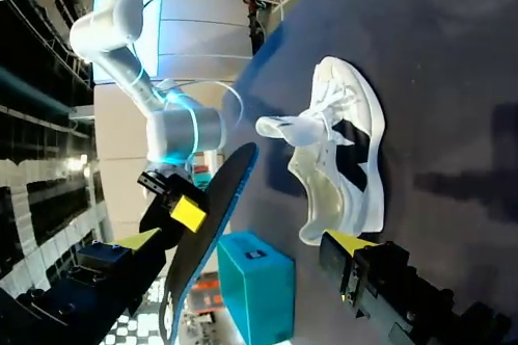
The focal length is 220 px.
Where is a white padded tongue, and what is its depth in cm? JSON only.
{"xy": [301, 130], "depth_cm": 25.4}
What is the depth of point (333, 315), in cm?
34.5
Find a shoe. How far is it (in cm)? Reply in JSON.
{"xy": [335, 135], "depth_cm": 27.1}
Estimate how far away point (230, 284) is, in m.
0.806
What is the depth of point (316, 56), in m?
0.409
